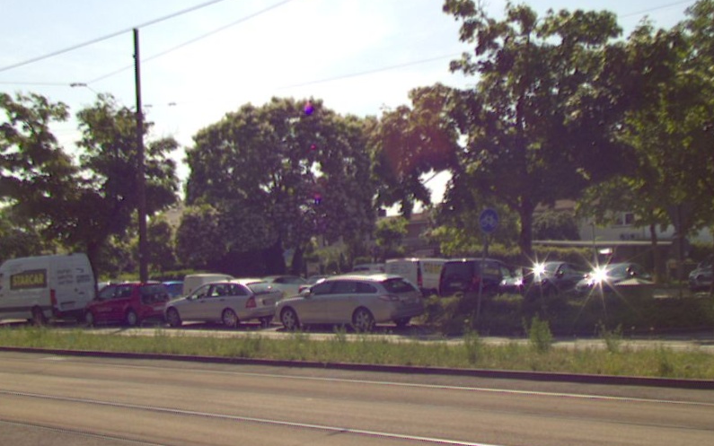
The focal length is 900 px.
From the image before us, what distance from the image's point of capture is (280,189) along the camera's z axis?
2543 inches

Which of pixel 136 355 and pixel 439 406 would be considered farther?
pixel 136 355

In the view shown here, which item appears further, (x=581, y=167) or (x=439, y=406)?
(x=581, y=167)

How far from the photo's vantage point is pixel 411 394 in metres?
11.1

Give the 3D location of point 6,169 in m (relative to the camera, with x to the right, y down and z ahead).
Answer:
(-14.97, -2.22, 37.82)

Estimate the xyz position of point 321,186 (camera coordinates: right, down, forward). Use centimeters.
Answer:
(-235, -231, 5949)

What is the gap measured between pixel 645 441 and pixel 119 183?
3033 cm

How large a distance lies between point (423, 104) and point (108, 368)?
43.5ft

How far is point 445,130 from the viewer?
2552 centimetres

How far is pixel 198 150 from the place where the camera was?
64349 millimetres

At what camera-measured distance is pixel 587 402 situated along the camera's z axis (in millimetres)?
9970

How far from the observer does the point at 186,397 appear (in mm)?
11793

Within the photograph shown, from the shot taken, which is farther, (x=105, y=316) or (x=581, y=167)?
(x=105, y=316)

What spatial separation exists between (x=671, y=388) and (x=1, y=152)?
34833 mm

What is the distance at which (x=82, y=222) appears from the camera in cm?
3575

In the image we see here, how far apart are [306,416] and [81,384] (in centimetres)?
551

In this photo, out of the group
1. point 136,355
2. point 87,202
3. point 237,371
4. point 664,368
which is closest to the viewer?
point 664,368

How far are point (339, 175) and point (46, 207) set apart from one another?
27.4m

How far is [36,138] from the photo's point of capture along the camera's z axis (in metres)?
38.2

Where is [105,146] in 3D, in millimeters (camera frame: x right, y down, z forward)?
(-10815, -3160, 38363)

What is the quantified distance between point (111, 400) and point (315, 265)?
207 feet

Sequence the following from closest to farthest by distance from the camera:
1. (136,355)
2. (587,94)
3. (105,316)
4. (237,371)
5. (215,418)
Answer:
(215,418) < (237,371) < (136,355) < (587,94) < (105,316)

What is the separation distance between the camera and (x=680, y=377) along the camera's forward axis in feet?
35.2
